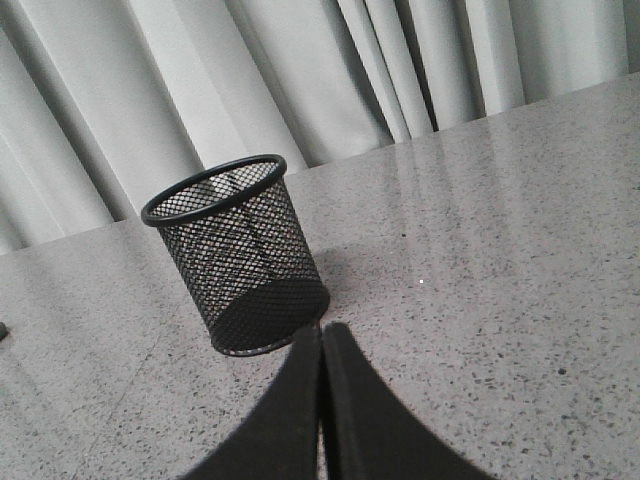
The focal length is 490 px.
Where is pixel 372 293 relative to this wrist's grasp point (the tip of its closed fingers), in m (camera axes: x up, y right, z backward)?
(-0.009, 0.030, -0.191)

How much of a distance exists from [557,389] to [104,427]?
0.23m

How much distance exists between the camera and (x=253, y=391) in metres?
0.26

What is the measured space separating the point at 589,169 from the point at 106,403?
0.37 meters

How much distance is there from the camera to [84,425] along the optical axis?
0.28 meters

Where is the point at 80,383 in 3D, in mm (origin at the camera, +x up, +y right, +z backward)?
(-101, -159, -323)

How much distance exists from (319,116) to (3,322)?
0.42 m

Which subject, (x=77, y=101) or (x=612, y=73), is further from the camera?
(x=77, y=101)

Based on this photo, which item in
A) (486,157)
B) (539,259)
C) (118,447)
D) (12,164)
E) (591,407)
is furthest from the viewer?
(12,164)

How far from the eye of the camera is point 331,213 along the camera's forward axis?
45.7 cm

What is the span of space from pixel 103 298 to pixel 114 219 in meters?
0.31

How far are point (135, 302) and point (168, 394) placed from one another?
0.15m

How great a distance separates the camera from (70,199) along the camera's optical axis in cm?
67.4

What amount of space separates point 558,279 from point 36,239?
73.7cm

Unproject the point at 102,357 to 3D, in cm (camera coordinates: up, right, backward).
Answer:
(-9.0, -15.5, -34.6)

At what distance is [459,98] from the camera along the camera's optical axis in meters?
0.59

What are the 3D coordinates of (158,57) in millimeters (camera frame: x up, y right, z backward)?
(207, -198, -592)

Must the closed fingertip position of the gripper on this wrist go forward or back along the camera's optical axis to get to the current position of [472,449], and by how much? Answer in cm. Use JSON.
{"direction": "forward", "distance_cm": 7.1}

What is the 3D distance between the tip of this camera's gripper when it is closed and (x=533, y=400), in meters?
0.12

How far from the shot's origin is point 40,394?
327mm

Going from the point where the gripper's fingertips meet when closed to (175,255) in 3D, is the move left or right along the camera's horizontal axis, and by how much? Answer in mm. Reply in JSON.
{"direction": "left", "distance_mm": 83}

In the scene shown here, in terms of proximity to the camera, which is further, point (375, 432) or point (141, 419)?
point (141, 419)

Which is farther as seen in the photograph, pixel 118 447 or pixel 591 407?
pixel 118 447

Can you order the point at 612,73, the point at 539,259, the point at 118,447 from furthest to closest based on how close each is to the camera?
the point at 612,73
the point at 539,259
the point at 118,447

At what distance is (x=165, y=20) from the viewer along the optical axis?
564mm

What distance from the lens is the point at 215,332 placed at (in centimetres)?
29.6

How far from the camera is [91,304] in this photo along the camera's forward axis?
17.35 inches
